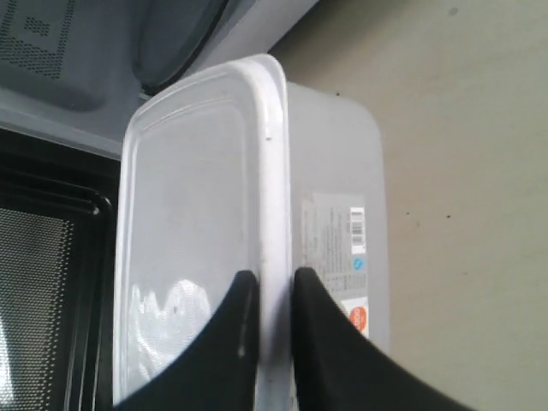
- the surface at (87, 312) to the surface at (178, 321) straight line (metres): 0.211
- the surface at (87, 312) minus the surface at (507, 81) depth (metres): 0.152
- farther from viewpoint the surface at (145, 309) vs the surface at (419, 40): surface at (419, 40)
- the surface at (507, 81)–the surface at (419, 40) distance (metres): 0.062
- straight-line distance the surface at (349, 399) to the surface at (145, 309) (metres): 0.140
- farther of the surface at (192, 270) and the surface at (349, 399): surface at (192, 270)
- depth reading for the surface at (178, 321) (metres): 0.164
